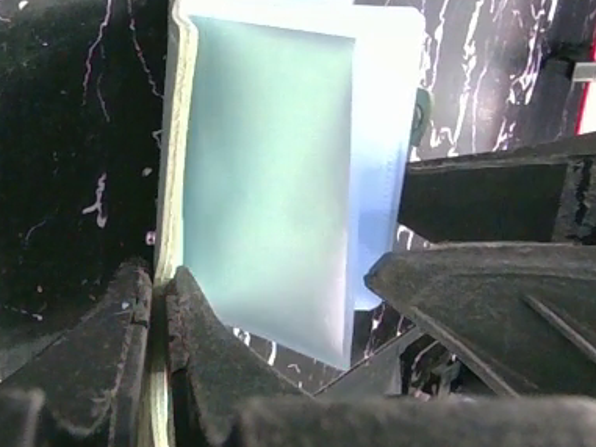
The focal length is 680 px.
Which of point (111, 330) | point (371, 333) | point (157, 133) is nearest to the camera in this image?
point (111, 330)

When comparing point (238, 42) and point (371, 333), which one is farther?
point (371, 333)

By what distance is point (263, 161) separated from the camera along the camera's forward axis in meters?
0.163

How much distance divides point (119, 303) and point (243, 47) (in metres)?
0.069

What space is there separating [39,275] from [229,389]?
0.115 m

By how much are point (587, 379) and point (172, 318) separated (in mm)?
117

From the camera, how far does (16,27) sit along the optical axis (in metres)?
0.147

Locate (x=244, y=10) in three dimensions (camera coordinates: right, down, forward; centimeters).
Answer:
(-1.2, -4.9, 15.4)

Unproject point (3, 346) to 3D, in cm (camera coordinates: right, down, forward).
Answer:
(-7.9, 3.3, 17.3)

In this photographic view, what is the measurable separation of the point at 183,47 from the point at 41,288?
0.262ft

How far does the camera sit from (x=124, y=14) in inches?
6.84

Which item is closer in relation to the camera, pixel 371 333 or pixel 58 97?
pixel 58 97

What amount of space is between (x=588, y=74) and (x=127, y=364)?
0.461m

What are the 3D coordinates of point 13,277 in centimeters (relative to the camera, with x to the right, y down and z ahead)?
(-7.5, 1.4, 16.9)

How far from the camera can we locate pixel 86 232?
0.186 m

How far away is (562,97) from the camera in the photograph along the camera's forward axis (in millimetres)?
555

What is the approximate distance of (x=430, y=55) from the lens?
0.341m

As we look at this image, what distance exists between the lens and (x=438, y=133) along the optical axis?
379 millimetres

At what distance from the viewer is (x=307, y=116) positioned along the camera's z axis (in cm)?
15.7

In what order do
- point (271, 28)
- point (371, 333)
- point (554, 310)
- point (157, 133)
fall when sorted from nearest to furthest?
point (271, 28), point (554, 310), point (157, 133), point (371, 333)

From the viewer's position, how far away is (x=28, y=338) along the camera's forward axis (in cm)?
18.0

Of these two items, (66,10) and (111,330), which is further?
(66,10)
